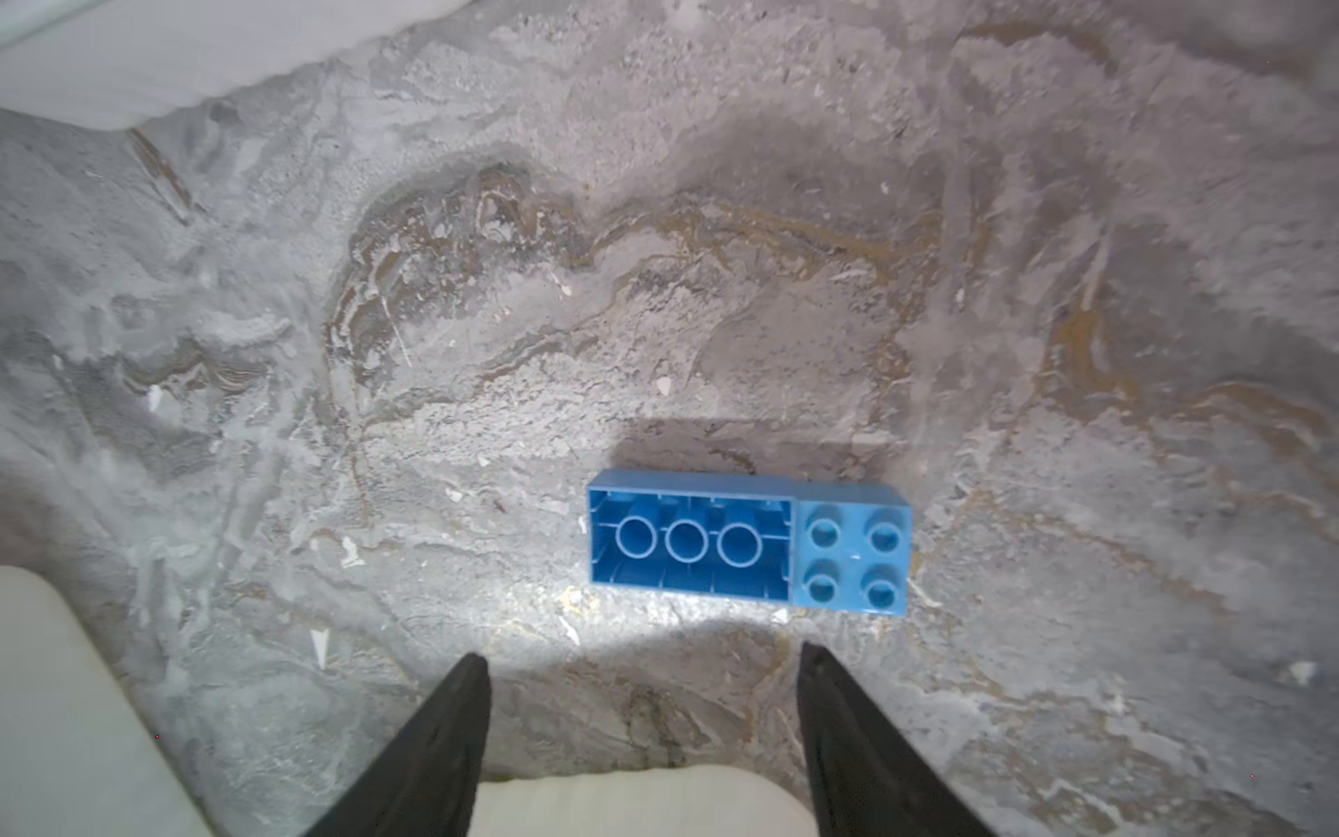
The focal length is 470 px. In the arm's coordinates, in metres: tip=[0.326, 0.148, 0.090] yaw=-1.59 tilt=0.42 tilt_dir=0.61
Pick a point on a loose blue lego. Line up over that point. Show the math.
Loose blue lego: at (688, 538)
Spot straight below the gripper: (676, 559)
Gap right in the image ≈ 0.003 m
Gap up in the image ≈ 0.005 m
Image right, in the arm's axes = (cos(yaw), sin(yaw)) = (cos(-1.59), sin(-1.59)) = (-0.019, -1.000)
Image up, in the arm's axes = (-sin(yaw), cos(yaw)) = (1.000, -0.019)
Move = gap right · image right + gap up · image up = 0.003 · (-0.019, -1.000) + 0.005 · (1.000, -0.019) = (0.005, -0.003) m
New position = tip + move = (0.326, 0.148) + (0.005, -0.003) = (0.331, 0.145) m
Distance to move = √(0.005² + (-0.003)²) = 0.006 m
Lined up before moving (within 0.02 m)? 0.006 < 0.02, so yes
